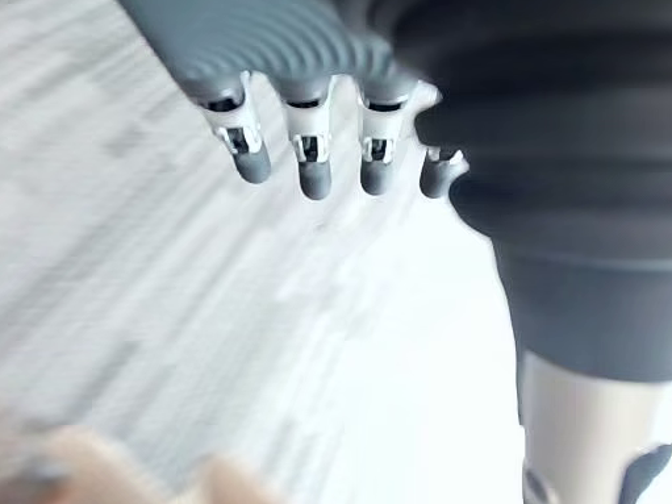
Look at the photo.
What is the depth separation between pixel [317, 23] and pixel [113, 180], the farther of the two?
Something like 60.5cm.
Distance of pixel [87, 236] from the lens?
The depth is 62.5cm.
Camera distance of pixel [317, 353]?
Looks like 87.6cm.
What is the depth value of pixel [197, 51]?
7.8cm, roughly.
